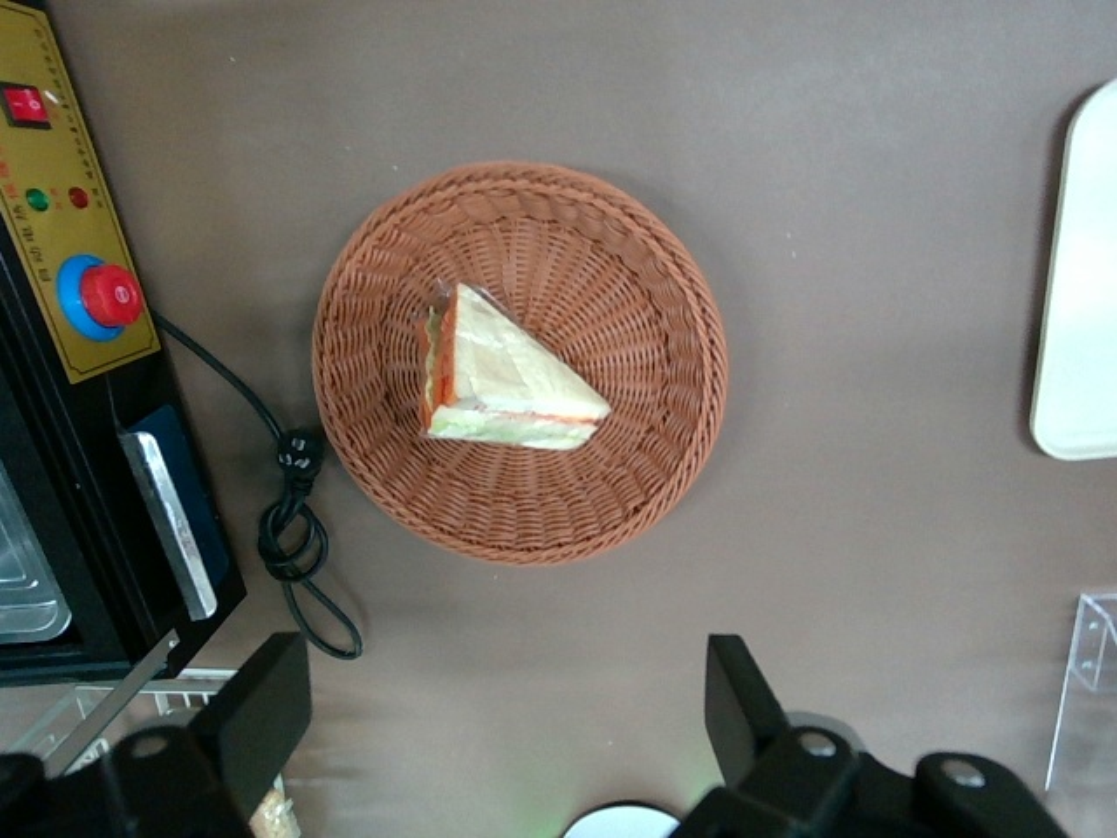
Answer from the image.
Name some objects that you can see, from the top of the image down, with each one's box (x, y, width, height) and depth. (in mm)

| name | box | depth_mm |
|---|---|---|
| black toaster oven | [0, 0, 244, 684] | 450 |
| white tray | [1031, 82, 86, 379] | 509 |
| brown wicker basket | [314, 162, 414, 402] | 485 |
| wrapped sandwich | [422, 285, 189, 165] | 425 |
| clear plastic container | [0, 463, 72, 181] | 480 |

